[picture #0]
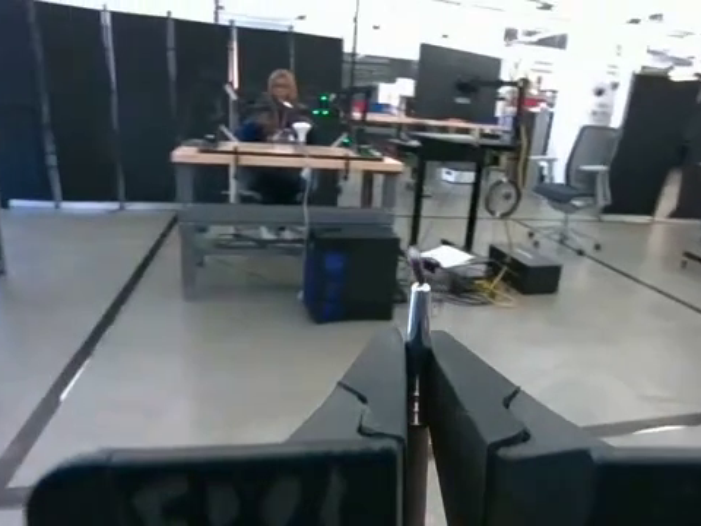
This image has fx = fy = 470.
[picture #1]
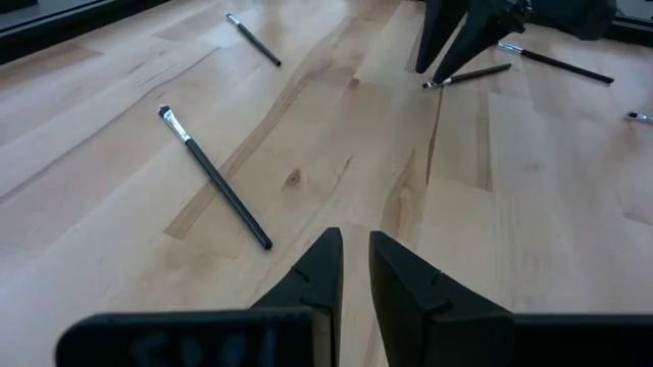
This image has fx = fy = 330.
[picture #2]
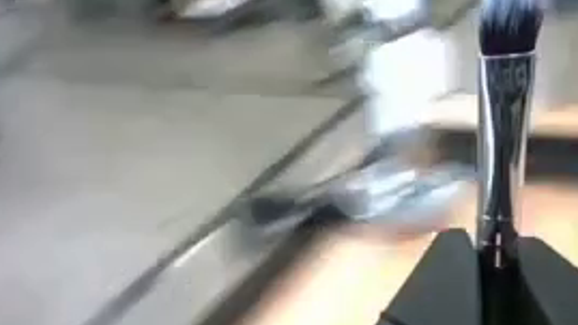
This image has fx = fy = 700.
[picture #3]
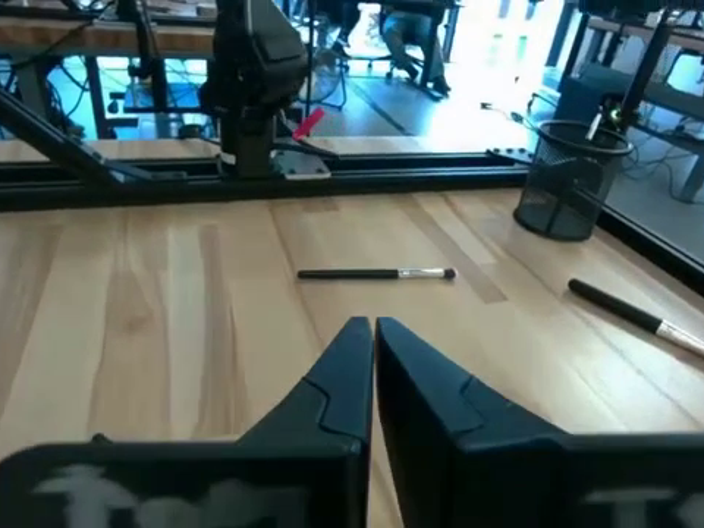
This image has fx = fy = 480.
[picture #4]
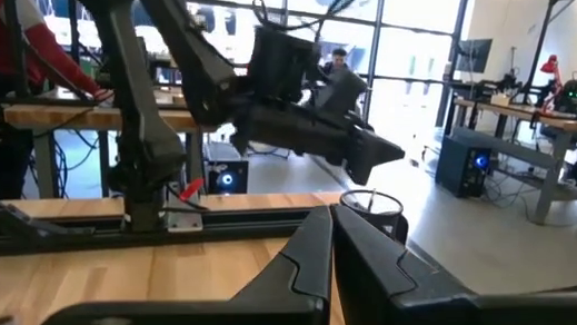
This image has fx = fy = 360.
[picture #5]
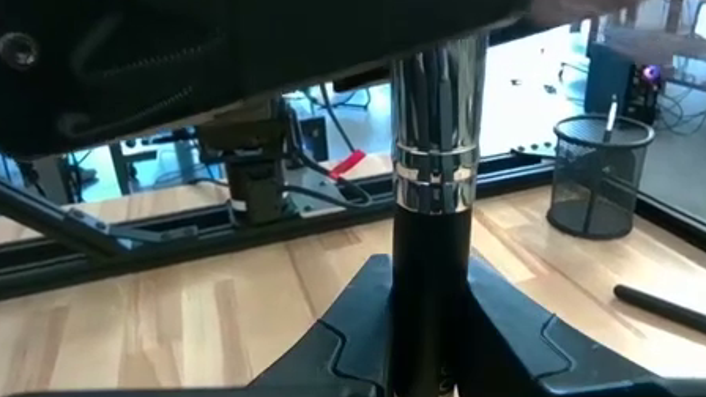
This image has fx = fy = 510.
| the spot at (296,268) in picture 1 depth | 8 cm |
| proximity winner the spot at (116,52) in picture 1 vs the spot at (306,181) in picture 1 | the spot at (306,181) in picture 1 |
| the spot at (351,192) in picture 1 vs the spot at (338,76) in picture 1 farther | the spot at (338,76) in picture 1 |
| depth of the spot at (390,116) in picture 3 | 343 cm |
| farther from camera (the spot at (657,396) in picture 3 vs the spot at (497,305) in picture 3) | the spot at (497,305) in picture 3 |
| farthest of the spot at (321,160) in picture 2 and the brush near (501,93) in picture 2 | the spot at (321,160) in picture 2 |
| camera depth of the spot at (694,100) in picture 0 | 408 cm |
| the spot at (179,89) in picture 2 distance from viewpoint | 353 cm |
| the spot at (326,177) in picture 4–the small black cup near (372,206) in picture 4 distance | 279 cm |
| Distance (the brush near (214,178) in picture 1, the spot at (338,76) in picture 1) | 17 cm |
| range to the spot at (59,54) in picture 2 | 434 cm |
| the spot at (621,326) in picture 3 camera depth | 38 cm |
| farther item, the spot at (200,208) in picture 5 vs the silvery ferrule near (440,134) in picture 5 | the spot at (200,208) in picture 5 |
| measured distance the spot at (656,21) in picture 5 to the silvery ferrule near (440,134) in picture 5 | 412 cm |
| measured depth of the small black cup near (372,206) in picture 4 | 50 cm |
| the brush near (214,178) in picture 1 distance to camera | 20 cm |
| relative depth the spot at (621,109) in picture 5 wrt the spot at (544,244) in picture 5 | 257 cm |
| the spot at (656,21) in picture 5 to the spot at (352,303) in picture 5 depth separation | 333 cm |
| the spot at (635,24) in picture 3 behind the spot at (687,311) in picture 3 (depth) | 264 cm |
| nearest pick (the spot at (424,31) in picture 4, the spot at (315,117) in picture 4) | the spot at (315,117) in picture 4 |
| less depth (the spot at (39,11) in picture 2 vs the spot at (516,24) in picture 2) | the spot at (516,24) in picture 2 |
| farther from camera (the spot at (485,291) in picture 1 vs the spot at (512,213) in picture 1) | the spot at (512,213) in picture 1 |
